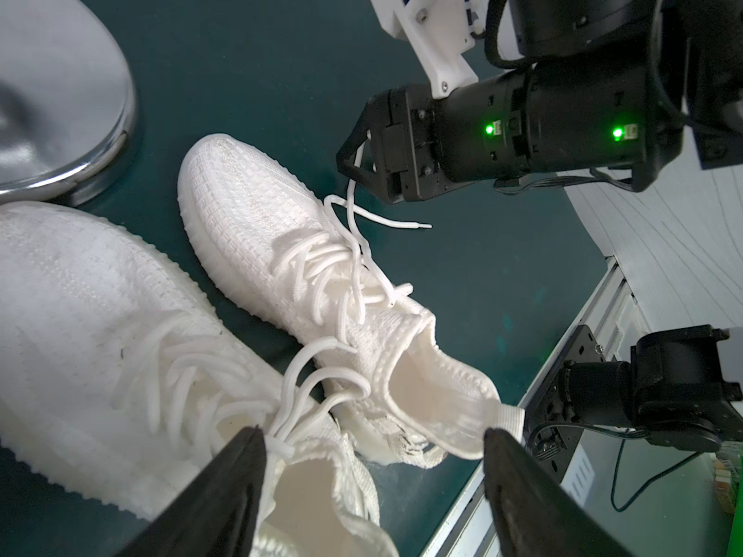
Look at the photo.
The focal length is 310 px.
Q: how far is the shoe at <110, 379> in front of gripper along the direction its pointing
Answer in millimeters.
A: About 38 millimeters, forward only.
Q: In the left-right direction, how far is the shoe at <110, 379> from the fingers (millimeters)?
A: 114 millimeters left, approximately.
